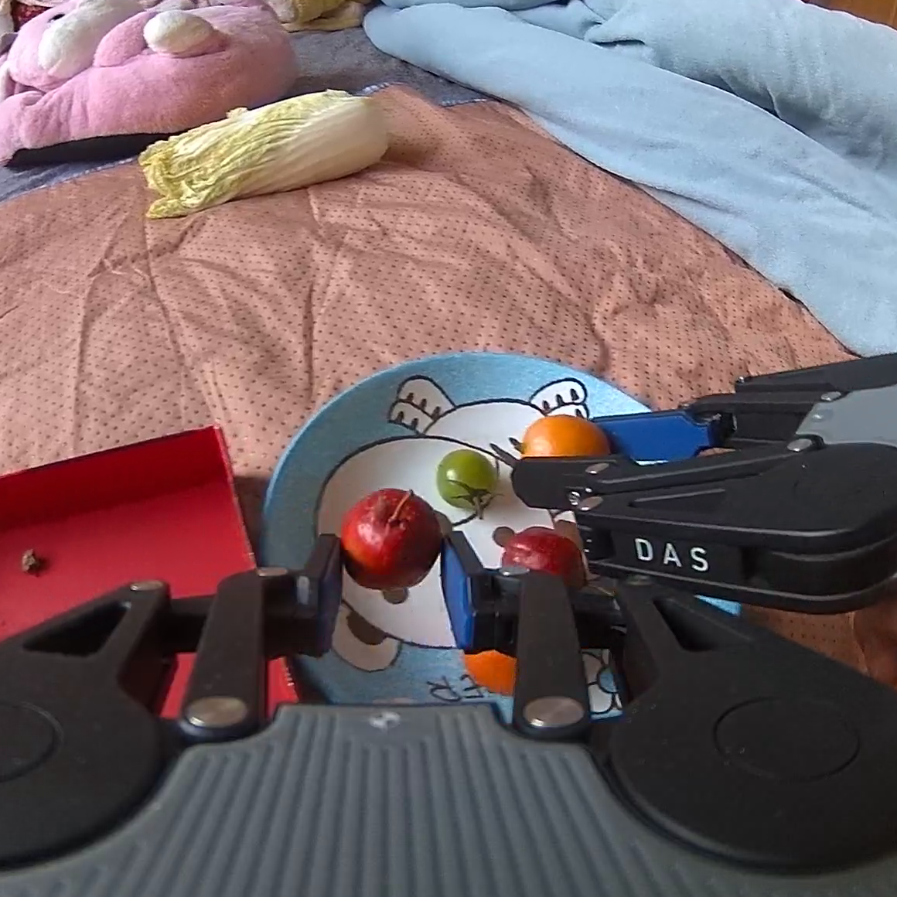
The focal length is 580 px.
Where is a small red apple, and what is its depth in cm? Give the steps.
Location: (388, 537)
Edge pixels: (342, 546), (441, 532)
Size in the image = sqrt((441 - 342)^2 + (546 - 532)^2) = 100 px
Actual size ≈ 2.5 cm
Distance from the camera = focal length * actual size / size in the image = 580 * 2.5 / 100 = 14.5 cm
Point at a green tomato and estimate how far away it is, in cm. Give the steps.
Location: (465, 473)
Edge pixels: (438, 465), (494, 492)
Size in the image = sqrt((494 - 438)^2 + (492 - 465)^2) = 62 px
Actual size ≈ 2.7 cm
Distance from the camera = focal length * actual size / size in the image = 580 * 2.7 / 62 = 25.3 cm
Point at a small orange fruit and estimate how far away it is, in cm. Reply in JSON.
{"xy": [552, 435], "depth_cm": 20.5}
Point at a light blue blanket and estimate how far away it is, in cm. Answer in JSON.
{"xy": [792, 128], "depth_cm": 38.4}
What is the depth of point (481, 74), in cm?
56.0
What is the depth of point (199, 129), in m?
0.446
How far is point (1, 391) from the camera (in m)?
0.294
